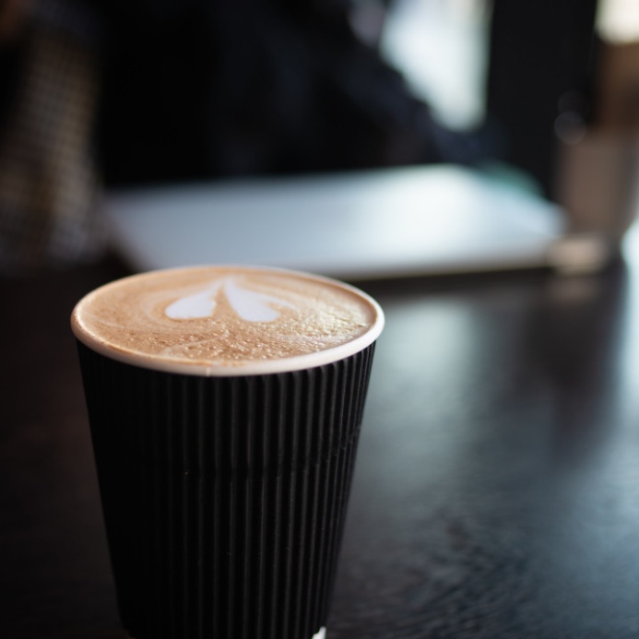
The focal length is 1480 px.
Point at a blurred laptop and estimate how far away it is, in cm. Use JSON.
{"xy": [343, 222], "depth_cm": 95.9}
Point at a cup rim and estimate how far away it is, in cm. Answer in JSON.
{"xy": [243, 365], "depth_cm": 39.8}
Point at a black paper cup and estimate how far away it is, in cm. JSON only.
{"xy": [226, 468], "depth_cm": 41.5}
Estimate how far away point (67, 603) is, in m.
0.490
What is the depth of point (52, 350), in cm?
73.0
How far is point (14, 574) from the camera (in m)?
0.506
